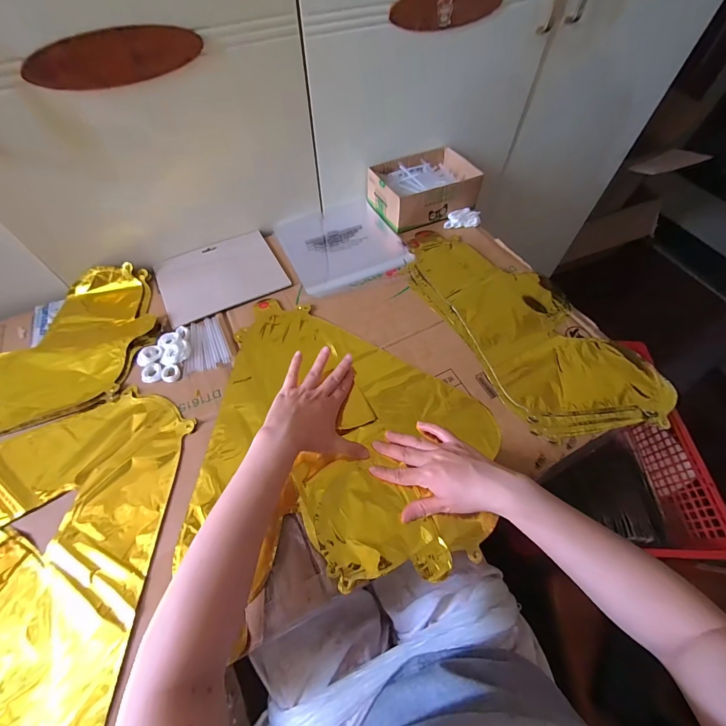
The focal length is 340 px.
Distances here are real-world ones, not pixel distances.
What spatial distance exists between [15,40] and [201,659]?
706 millimetres

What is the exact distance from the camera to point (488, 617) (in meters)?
0.475

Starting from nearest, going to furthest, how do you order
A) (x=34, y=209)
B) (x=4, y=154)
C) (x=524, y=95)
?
(x=4, y=154) → (x=34, y=209) → (x=524, y=95)

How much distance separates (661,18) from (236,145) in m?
1.233

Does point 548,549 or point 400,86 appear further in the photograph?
point 400,86

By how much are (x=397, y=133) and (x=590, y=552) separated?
740mm

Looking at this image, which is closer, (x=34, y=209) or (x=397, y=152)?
(x=34, y=209)

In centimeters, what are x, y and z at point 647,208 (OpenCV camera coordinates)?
(126.6, -68.8, 151.2)

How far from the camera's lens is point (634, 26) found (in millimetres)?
995

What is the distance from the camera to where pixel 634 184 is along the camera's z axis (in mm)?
1378

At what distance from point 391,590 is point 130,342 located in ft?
1.805

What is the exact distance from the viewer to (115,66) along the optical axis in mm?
409

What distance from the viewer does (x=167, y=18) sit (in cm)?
51.6

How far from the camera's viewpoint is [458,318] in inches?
20.83

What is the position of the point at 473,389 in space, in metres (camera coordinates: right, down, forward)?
(0.154, 0.036, 0.473)

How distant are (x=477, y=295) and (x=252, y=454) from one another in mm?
406

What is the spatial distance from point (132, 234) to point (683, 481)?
1.177 meters

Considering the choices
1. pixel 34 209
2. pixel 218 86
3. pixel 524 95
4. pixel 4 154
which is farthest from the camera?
pixel 524 95

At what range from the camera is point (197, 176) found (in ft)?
1.944

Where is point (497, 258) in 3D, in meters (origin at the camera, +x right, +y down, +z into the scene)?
(0.243, -0.190, 0.614)

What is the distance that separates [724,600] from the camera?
71.9 cm

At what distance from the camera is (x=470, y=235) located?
25.25 inches

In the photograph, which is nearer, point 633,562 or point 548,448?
point 633,562
